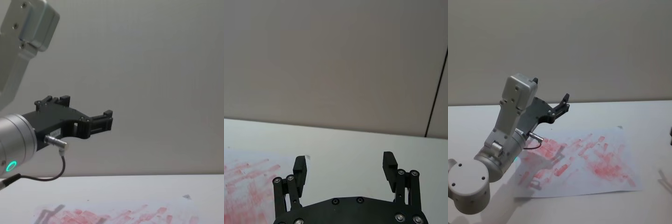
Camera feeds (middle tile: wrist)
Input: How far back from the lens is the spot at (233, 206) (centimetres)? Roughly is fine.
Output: 29
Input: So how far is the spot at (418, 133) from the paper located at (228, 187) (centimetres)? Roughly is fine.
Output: 42
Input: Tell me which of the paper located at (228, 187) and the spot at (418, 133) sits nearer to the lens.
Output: paper located at (228, 187)
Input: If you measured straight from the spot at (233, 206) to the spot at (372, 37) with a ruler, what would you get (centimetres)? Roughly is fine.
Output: 38
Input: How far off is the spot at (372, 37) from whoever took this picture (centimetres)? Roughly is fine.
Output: 36
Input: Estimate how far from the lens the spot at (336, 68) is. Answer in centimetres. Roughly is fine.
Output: 40
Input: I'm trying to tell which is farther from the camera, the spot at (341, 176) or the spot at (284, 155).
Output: spot at (284, 155)
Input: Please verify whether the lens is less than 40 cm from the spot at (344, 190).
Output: Yes
